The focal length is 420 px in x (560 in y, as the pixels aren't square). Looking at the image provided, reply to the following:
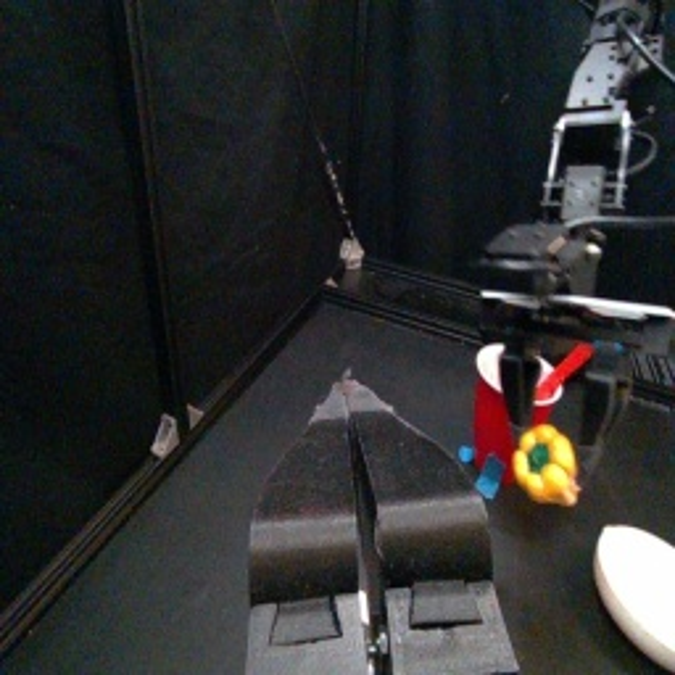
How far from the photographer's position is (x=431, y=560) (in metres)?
0.07

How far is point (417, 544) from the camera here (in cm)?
6.7

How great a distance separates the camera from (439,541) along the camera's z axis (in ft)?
0.22
